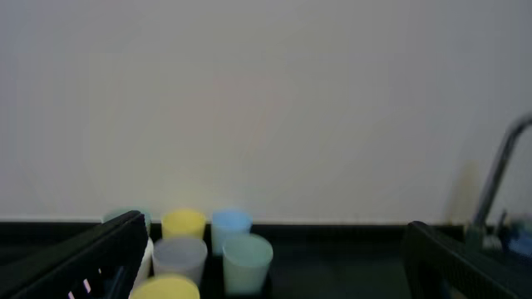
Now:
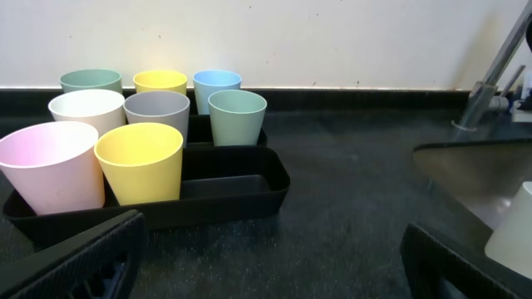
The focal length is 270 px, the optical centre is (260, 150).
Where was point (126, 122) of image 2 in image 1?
[151, 269]
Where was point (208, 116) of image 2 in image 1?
[220, 259]
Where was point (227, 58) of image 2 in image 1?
[240, 199]
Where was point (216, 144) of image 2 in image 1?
[226, 289]
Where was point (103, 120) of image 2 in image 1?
hidden
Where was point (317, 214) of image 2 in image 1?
out of view
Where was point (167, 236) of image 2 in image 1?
out of view
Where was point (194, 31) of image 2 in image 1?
[215, 178]
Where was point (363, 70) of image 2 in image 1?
[361, 207]
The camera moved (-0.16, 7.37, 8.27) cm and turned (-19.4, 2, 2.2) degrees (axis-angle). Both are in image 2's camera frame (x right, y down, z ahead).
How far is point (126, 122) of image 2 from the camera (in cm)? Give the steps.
Match in image 1: (151, 269)
Lens distortion: small
Without the rotation = (151, 269) rotated by (19.4, -2, -2.2) degrees = (152, 175)
Parallax in y = 175 − 122 = 53 px
Pixels from centre = 175 − 150 = 25 px
Depth = (focal length × move down − pixels from centre × move ahead) / parallax = (270 × 7.37 − 25 × 8.27) / 53 = (1989.9 − 206.75) / 53 = 1783.15 / 53 = 33.6 cm
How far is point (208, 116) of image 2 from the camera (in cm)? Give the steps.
Match in image 1: (220, 259)
Lens distortion: small
Without the rotation = (220, 259) rotated by (19.4, -2, -2.2) degrees = (216, 164)
Parallax in y = 164 − 116 = 48 px
Pixels from centre = 164 − 150 = 14 px
Depth = (focal length × move down − pixels from centre × move ahead) / parallax = (270 × 7.37 − 14 × 8.27) / 48 = (1989.9 − 115.78) / 48 = 1874.12 / 48 = 39.0 cm
